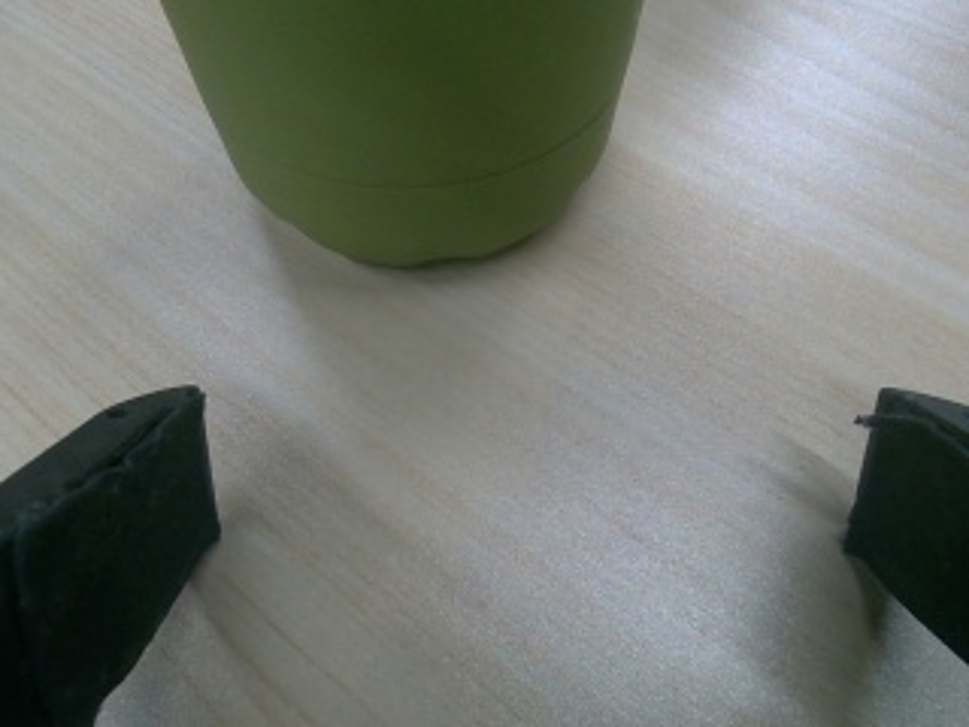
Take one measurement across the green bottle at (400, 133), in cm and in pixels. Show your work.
Real span ≈ 5.9 cm
Opposite edges: (219, 133), (607, 133)
Span in pixels = 607 - 219 = 388 px
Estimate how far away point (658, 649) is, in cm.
9.0
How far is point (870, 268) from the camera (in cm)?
11.8
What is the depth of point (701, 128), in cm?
13.4
